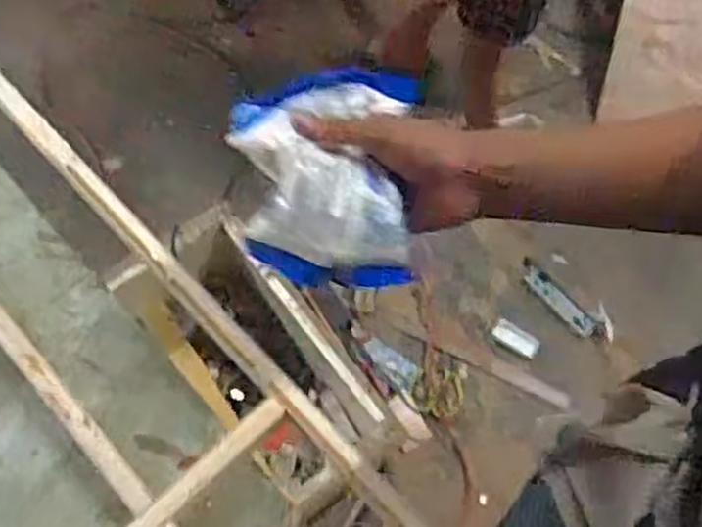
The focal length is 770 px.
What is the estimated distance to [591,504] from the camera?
0.583 meters

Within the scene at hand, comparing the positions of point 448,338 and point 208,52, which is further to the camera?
point 208,52

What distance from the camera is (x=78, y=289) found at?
696mm

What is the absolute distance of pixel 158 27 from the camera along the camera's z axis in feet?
6.810

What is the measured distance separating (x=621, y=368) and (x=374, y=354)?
502 millimetres

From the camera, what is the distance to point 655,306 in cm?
154.9

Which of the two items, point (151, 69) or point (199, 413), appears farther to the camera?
point (151, 69)

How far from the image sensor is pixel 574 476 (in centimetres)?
59.5

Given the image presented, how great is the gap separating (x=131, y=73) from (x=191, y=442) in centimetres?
164.9

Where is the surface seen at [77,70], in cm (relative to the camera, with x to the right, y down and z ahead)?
(-72.0, -51.0, 205.2)

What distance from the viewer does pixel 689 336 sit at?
5.037 ft

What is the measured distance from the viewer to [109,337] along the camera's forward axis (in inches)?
26.92

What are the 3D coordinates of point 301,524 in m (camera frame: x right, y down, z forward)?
(-0.039, 0.203, 0.603)

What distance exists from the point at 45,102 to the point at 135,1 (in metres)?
0.362

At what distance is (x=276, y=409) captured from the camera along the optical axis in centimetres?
61.7

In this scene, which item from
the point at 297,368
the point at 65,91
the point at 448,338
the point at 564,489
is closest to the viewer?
the point at 564,489

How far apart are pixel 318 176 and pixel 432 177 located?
0.263 feet

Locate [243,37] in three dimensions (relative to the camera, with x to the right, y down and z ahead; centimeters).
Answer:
(-27.4, -57.5, 197.8)

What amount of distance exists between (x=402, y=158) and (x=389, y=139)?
1.6 cm

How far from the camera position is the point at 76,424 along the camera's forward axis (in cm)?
60.6

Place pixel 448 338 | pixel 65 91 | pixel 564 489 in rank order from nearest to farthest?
pixel 564 489, pixel 448 338, pixel 65 91

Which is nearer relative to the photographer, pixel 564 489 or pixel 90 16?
pixel 564 489

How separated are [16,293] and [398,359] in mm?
942
